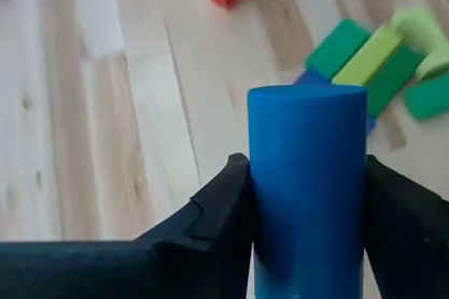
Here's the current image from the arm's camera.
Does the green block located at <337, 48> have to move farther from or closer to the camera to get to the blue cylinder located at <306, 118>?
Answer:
closer
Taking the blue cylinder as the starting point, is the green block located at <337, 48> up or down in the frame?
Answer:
up
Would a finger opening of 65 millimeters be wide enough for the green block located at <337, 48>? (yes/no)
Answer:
yes
